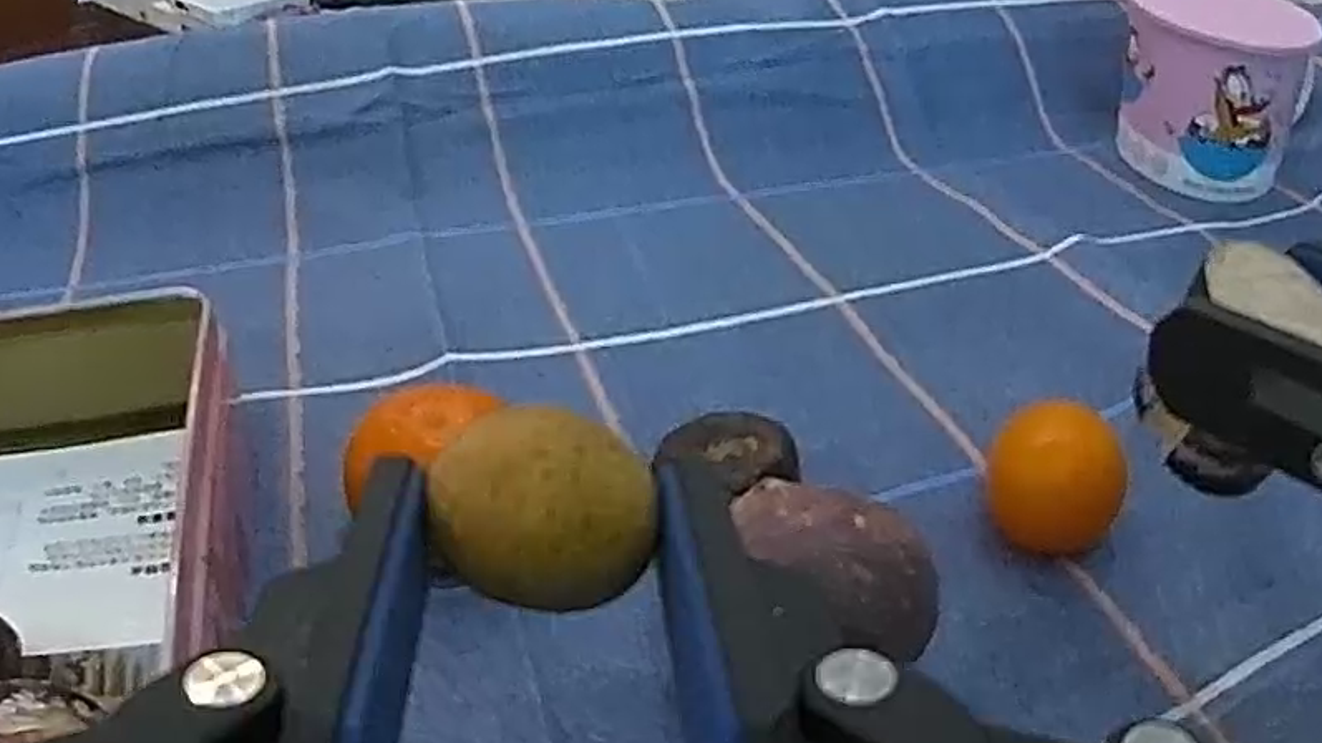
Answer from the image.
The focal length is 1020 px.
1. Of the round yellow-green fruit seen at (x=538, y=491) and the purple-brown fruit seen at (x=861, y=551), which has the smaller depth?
The round yellow-green fruit.
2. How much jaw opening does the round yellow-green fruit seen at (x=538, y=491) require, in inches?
1.0 inches.
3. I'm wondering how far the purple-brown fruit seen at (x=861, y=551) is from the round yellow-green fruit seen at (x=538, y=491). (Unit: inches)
3.4 inches.
